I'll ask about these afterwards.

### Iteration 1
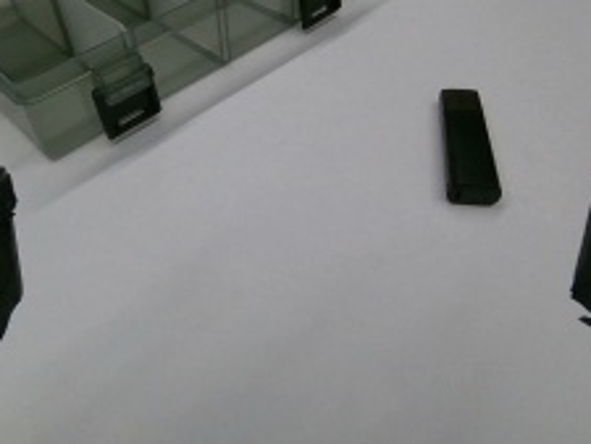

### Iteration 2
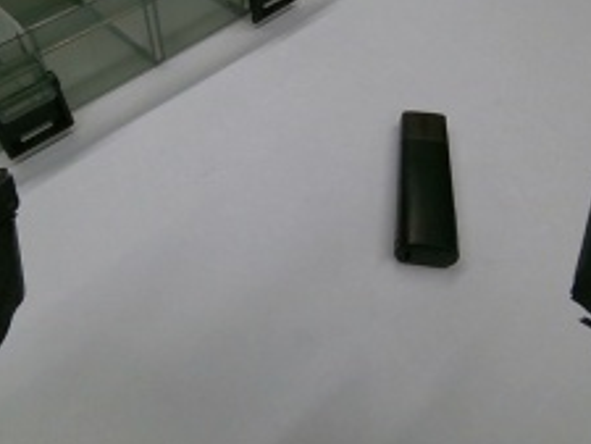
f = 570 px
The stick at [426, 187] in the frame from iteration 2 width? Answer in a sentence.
That'd be about 1.8 centimetres.
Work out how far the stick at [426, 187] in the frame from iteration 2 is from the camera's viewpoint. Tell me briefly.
Looks like 18.3 centimetres.
